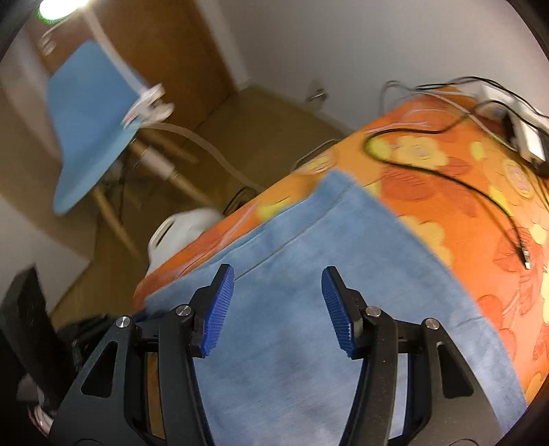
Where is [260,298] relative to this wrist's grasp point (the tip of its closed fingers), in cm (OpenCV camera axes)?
(-1.2, 2.6, 2.9)

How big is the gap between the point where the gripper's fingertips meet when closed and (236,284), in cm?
5.5

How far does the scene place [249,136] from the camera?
2.829ft

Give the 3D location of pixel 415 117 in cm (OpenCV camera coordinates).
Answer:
(19.4, -13.9, 22.3)

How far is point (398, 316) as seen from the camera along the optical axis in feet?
0.383

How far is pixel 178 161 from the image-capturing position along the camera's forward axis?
897mm

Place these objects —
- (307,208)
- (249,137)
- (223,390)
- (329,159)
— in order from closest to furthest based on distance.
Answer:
(223,390) < (307,208) < (329,159) < (249,137)

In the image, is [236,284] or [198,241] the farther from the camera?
[198,241]

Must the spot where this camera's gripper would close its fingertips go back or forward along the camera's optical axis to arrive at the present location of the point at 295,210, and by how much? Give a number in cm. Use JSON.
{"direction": "forward", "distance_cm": 5.9}

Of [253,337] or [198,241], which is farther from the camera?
[198,241]

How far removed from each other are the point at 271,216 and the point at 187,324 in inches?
5.67

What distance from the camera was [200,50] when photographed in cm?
88.1

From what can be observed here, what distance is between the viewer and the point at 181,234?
39.2cm

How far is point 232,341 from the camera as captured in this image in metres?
0.145

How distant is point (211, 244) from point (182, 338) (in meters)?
0.153

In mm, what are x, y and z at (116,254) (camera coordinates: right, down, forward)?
(-759, 172, 806)

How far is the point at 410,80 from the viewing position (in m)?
0.335

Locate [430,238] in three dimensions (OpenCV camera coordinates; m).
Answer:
(0.133, 0.017, 0.144)

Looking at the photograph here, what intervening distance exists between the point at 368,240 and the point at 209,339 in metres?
0.131

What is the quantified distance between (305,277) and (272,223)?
5.7 cm

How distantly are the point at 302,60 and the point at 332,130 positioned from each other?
299 mm

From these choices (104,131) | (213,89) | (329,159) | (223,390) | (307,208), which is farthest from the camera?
(213,89)

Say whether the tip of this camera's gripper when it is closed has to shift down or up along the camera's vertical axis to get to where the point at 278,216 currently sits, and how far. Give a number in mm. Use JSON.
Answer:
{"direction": "up", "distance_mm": 38}

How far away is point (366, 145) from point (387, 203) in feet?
0.273

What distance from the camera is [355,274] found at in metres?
0.144

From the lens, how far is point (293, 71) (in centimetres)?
71.5

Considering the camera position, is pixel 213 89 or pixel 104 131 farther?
pixel 213 89
